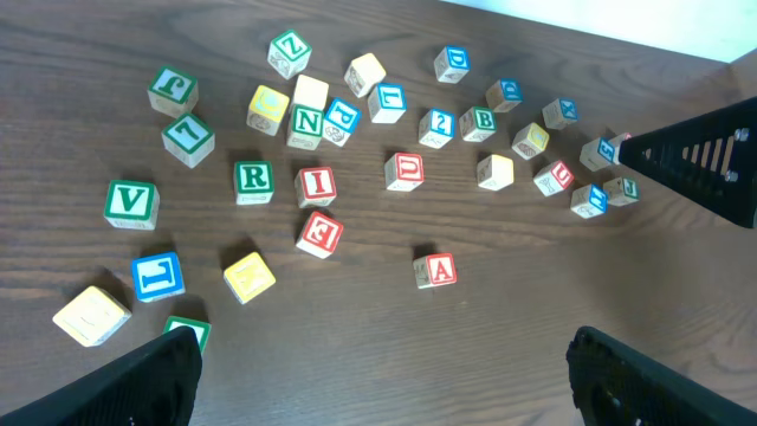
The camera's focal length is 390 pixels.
Query: Printing this photo line by line beginning at the top, would the animal-picture cube @ column 172, row 90 start printing later than the blue-faced cube @ column 156, row 270?
1. no
2. yes
Result: 1. no
Query: Reading the picture as a north-up map, is the animal-picture cube @ column 172, row 90 further north than the blue-faced cube @ column 156, row 270?
1. yes
2. no
Result: 1. yes
